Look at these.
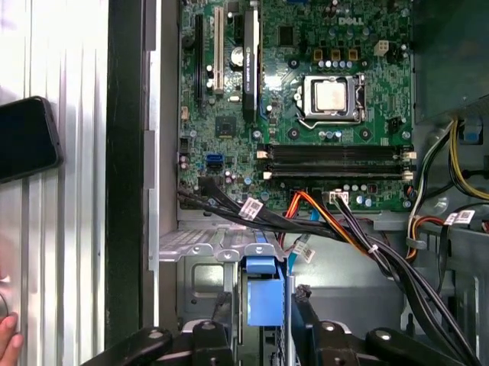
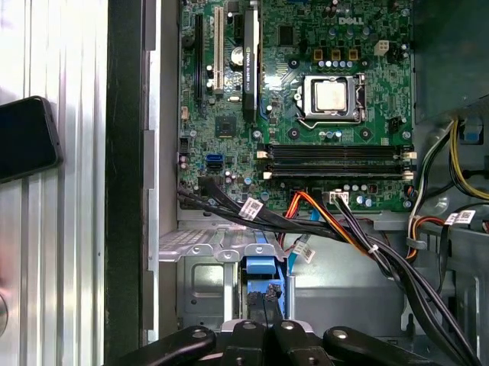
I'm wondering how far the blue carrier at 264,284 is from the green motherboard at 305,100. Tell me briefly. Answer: Around 0.208 meters, point to point.
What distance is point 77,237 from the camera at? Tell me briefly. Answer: Roughly 0.330 meters.
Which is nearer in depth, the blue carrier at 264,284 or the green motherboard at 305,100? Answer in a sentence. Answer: I'd say the blue carrier.
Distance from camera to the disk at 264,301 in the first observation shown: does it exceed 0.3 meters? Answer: No.
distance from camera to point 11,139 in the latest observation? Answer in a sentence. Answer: It's roughly 0.319 meters from the lens.
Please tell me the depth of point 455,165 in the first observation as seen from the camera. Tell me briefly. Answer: About 0.289 meters from the camera.
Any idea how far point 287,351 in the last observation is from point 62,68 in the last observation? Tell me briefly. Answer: Around 0.371 meters.
